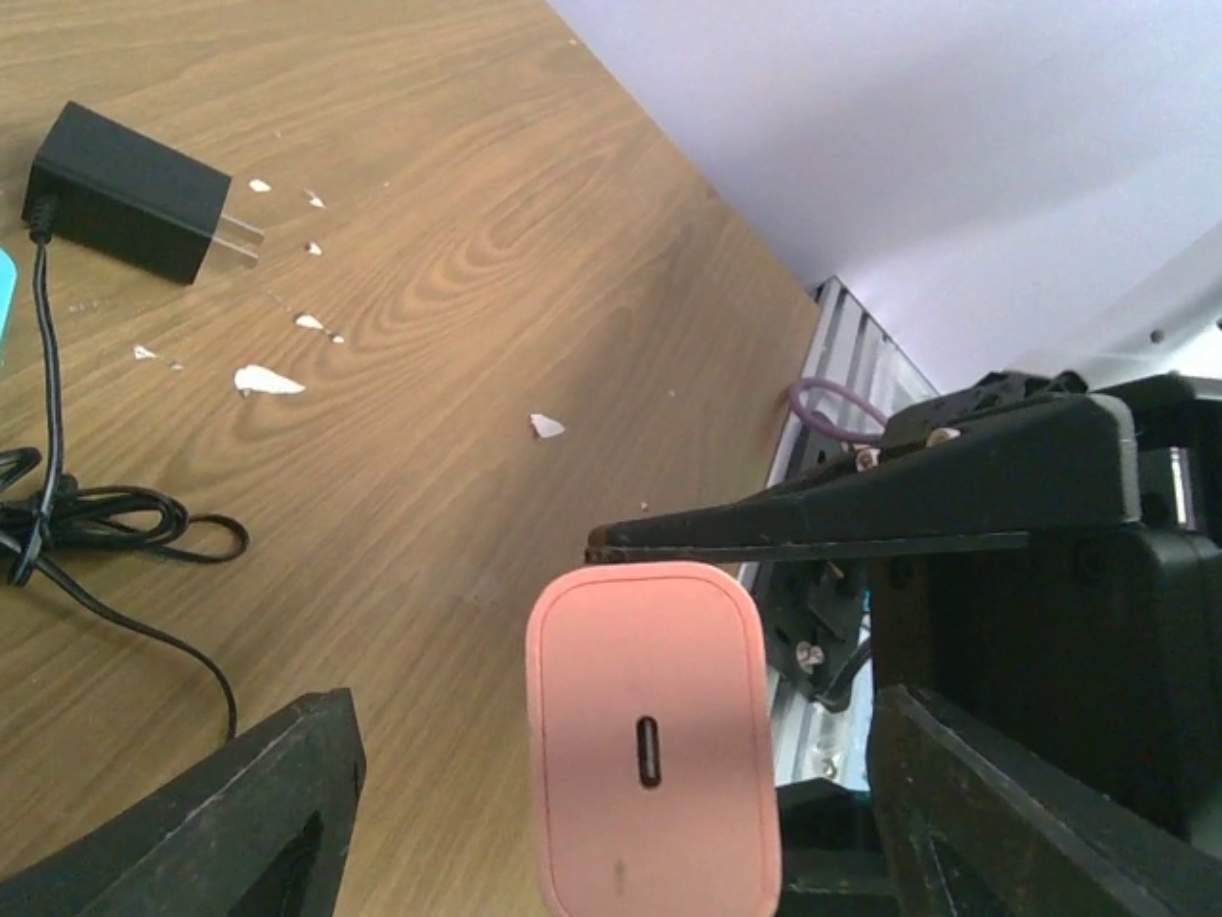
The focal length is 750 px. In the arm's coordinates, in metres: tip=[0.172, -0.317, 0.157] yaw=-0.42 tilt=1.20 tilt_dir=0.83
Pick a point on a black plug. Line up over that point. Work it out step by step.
Black plug: pixel (134, 199)
Where the gripper would land: (614, 735)
Error right in the picture: about -0.089 m
Error up in the picture: about 0.170 m
Picture right, in the arm's axes = (cos(yaw), sin(yaw)) = (cos(-0.42), sin(-0.42)) = (0.913, -0.408)
Picture up, in the arm's axes = (-sin(yaw), cos(yaw)) = (0.408, 0.913)
Move = error right * picture right + error up * picture up = -0.089 * (0.913, -0.408) + 0.170 * (0.408, 0.913) = (-0.012, 0.192) m
New position = tip + move = (0.172, -0.317) + (-0.012, 0.192) = (0.160, -0.125) m
Distance to move = sqrt((-0.012)^2 + 0.192^2) = 0.192 m
Lined up before the move (within 0.02 m)? 0.192 >= 0.02, so no
